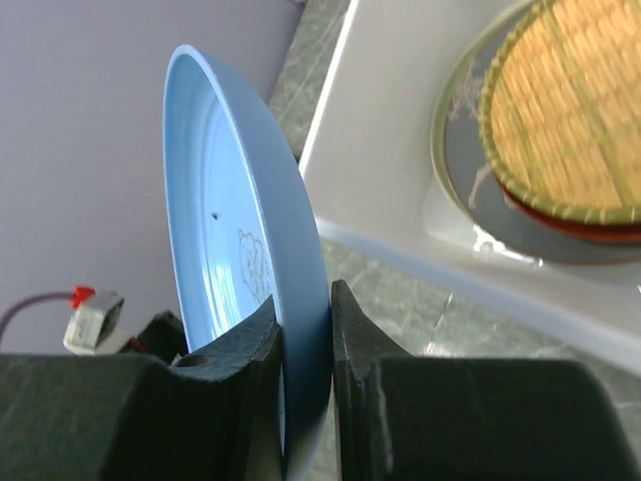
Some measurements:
nearer item, pixel (187, 321) vs pixel (53, 250)	Pixel (187, 321).
nearer item, pixel (131, 167) vs pixel (197, 203)	Pixel (197, 203).
nearer item, pixel (234, 223) vs pixel (154, 242)	Pixel (234, 223).
viewer distance to pixel (517, 264)	30.8 cm.
distance between pixel (53, 250) and pixel (197, 203)	55.3 cm.
